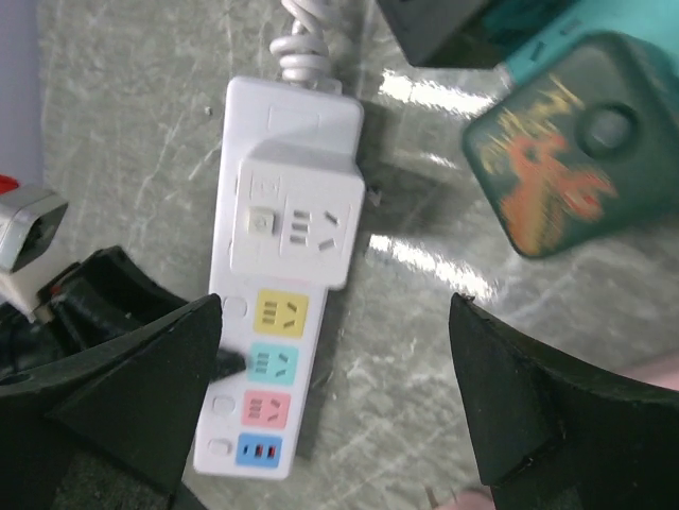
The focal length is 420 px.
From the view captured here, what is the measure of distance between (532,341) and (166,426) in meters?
0.094

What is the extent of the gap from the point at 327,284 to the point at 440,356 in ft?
0.336

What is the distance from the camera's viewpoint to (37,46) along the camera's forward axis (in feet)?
1.654

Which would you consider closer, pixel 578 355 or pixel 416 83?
pixel 578 355

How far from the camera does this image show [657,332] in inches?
7.77

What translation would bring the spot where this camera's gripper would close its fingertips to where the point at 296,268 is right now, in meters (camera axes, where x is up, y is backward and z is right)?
(0.011, -0.057, -0.020)

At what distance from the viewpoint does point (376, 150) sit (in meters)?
0.265

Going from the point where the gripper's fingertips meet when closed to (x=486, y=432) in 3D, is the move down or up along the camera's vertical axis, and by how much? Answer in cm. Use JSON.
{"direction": "down", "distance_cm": 2.7}

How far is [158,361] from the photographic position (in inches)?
3.98

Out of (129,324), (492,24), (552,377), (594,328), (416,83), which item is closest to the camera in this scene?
(552,377)

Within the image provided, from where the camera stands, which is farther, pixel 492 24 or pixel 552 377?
pixel 492 24

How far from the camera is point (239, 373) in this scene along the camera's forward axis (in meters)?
0.297

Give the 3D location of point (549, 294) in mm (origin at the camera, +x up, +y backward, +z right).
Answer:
(-22, -222, 108)

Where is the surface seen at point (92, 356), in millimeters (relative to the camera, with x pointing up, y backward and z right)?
(-23, -90, -55)

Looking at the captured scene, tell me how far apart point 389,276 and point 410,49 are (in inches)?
6.03

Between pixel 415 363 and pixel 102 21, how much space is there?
443mm

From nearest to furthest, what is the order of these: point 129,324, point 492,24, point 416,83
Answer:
point 492,24 < point 416,83 < point 129,324

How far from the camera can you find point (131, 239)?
0.460 m

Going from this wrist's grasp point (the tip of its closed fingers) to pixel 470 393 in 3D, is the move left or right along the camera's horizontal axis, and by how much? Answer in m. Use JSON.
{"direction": "right", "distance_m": 0.041}

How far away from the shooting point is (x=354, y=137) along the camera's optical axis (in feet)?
0.773

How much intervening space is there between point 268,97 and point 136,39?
0.254 meters

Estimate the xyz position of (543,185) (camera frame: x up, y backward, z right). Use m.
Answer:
(0.021, -0.132, 0.062)

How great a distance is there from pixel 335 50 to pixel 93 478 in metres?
0.261

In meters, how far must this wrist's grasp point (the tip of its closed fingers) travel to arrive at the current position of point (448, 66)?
0.105

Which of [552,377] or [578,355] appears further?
[578,355]

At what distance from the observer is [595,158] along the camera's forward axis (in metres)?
0.120

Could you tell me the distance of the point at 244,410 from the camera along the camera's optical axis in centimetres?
30.6
